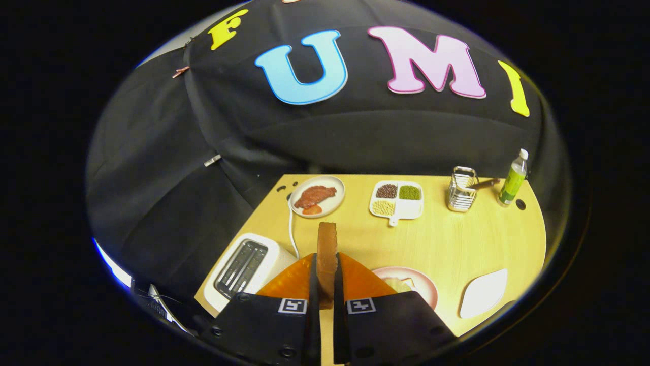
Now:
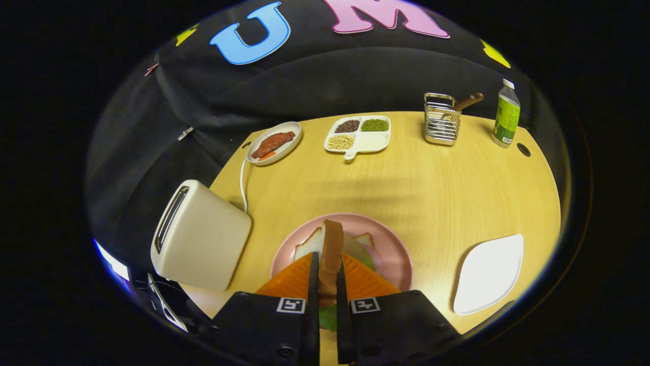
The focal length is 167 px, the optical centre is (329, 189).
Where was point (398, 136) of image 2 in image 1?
[427, 203]
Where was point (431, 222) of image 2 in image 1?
[449, 271]
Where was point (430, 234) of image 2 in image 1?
[448, 278]
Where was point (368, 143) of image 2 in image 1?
[407, 211]
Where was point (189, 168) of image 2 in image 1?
[213, 196]
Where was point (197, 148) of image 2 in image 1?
[223, 177]
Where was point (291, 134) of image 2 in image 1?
[334, 190]
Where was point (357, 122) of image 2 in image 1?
[395, 187]
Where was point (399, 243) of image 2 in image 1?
[432, 285]
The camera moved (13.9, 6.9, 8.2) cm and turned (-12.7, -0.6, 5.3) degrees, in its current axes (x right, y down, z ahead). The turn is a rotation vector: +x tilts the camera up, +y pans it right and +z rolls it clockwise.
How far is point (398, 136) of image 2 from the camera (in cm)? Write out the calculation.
Same point in image 1: (427, 203)
Lens distortion: too large to triangulate
Depth ≈ 36.4 cm
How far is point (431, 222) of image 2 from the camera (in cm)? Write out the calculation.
Same point in image 1: (449, 271)
Lens distortion: too large to triangulate
Depth ≈ 21.8 cm
